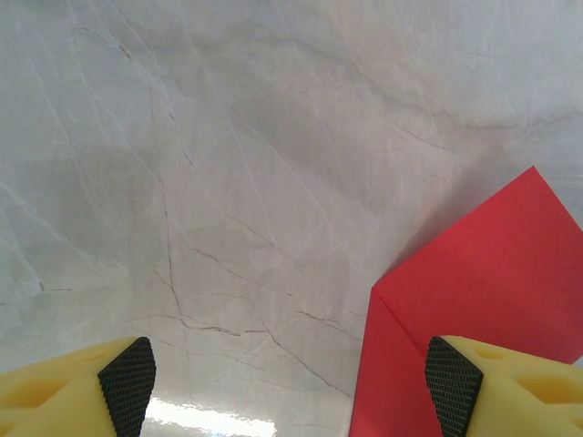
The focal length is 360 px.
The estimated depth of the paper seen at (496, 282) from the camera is 6.4 inches.
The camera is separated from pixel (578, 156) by 9.4 inches.
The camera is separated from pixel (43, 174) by 4.3 inches.
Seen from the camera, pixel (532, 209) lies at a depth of 6.3 inches.
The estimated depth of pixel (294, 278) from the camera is 6.0 inches.
